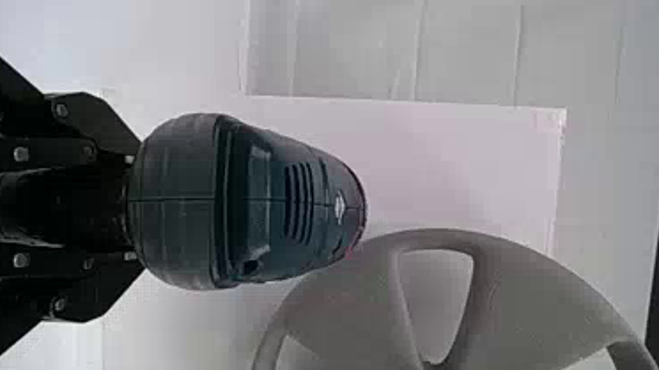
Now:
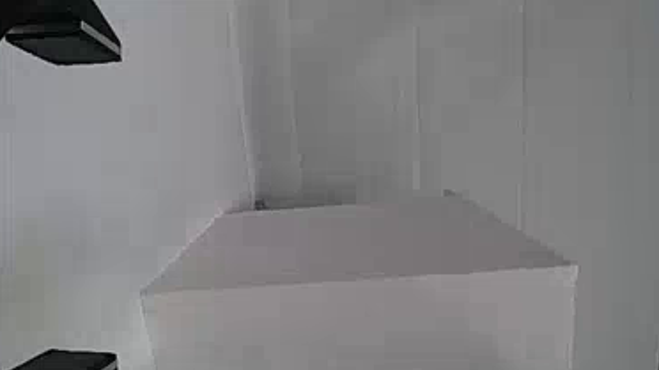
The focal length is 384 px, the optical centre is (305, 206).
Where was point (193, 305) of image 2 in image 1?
[156, 108]
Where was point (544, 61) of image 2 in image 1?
[539, 55]
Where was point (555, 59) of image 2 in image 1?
[549, 54]
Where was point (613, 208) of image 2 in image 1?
[598, 209]
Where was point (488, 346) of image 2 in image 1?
[466, 192]
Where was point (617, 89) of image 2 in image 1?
[606, 91]
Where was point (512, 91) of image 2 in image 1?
[507, 79]
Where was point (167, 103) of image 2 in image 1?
out of view
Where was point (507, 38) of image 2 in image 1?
[505, 28]
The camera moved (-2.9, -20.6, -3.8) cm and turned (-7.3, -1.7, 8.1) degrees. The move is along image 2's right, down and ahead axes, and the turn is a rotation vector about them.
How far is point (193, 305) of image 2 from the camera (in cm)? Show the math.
Same point in image 1: (156, 108)
Lens distortion: small
With the camera's turn undone = (156, 108) rotated by (7.3, 1.7, -8.1) degrees = (147, 78)
Parallax in y = 78 − 305 = -227 px
Pixels from centre = 78 − 206 = -128 px
Depth = (focal length × move down − pixels from centre × move ahead) ÷ parallax = (384 × (-20.6) − (-128) × (-3.8)) ÷ (-227) = (-7910.4 − 486.4) ÷ (-227) = -8396.8 ÷ (-227) = 37.0 cm
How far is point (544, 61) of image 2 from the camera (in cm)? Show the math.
Same point in image 1: (539, 55)
Lens distortion: small
With the camera's turn undone = (539, 55) rotated by (7.3, 1.7, -8.1) degrees = (542, -44)
Parallax in y = -44 − 61 = -105 px
Pixels from centre = -44 − 206 = -250 px
Depth = (focal length × move down − pixels from centre × move ahead) ÷ parallax = (384 × (-20.6) − (-250) × (-3.8)) ÷ (-105) = (-7910.4 − 950) ÷ (-105) = -8860.4 ÷ (-105) = 84.4 cm
